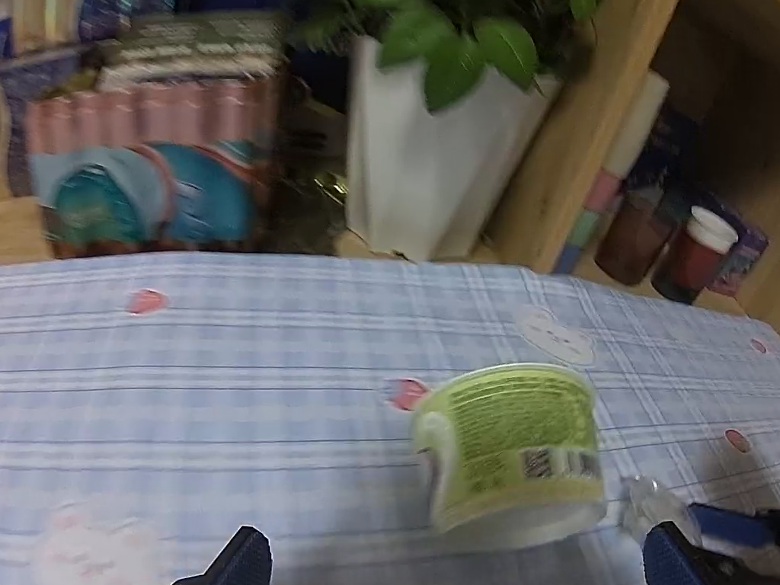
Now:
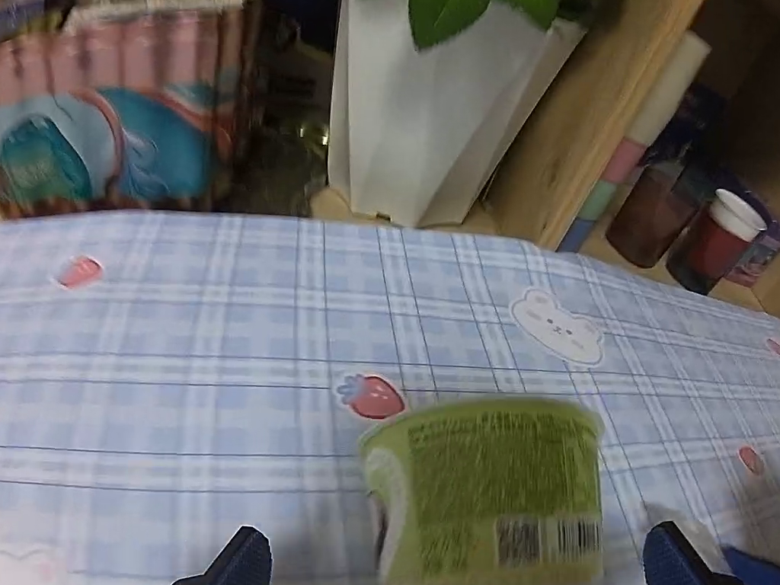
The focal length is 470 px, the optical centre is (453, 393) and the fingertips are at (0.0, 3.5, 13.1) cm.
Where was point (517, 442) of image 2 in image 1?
[531, 396]
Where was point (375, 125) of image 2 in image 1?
[390, 175]
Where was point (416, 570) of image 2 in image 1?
[463, 494]
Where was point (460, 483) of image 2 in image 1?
[491, 426]
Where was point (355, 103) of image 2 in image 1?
[372, 156]
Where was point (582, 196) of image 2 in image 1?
[569, 225]
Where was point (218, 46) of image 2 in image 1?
[255, 107]
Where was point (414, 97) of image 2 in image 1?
[423, 149]
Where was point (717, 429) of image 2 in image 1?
[704, 416]
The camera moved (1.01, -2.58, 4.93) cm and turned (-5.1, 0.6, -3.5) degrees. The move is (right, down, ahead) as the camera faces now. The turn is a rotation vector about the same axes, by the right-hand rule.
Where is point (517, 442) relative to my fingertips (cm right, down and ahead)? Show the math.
In image 1: (531, 396)
Lens distortion: small
Corrected for the turn = (531, 396) rotated by (5.1, -0.6, 3.5) degrees = (527, 359)
Disparity in y = 359 - 442 = -83 px
Pixels from centre = 359 - 393 = -34 px
Depth = (focal length * move down - pixels from centre * move ahead) / disparity = (470 * (-2.58) - (-34) * 4.93) / (-83) = (-1212.6 - (-167.62)) / (-83) = -1044.98 / (-83) = 12.6 cm
Right of the camera = (x - centre x) * depth / focal length = (517 - 453) * 12.6 / 470 = 1.7 cm
Down from the camera = (y - centre y) * depth / focal length = (442 - 393) * 12.6 / 470 = 1.3 cm
Offset = (right, down, depth) - fingertips = (1.7, 1.3, 12.6) - (0.0, 3.5, 13.1) = (1.7, -2.2, -0.5) cm
Would closing now pinch that exact spot? no
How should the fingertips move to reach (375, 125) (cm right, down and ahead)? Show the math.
In image 1: (390, 175)
Lens distortion: too large to triangulate
Estimated depth ~ 26.9 cm
Right of the camera ~ -5.1 cm
Down from the camera ~ -17.6 cm
Offset = (right, down, depth) - fingertips = (-5.1, -17.6, 26.9) - (0.0, 3.5, 13.1) = (-5.1, -21.1, 13.8) cm
Would closing now pinch that exact spot? no
